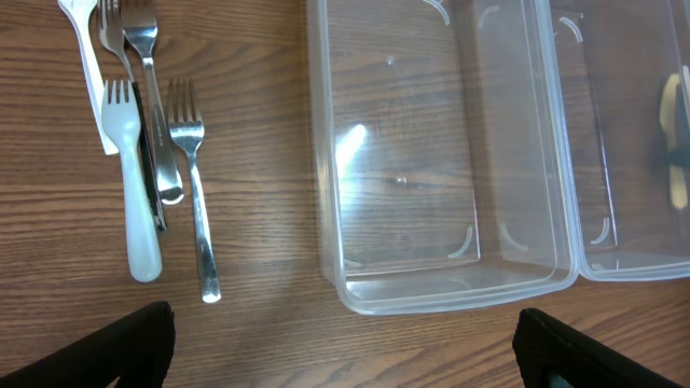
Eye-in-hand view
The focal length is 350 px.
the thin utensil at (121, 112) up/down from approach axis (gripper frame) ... Up by 12 mm.
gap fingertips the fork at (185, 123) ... 241 mm.
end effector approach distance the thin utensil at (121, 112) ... 193 mm.
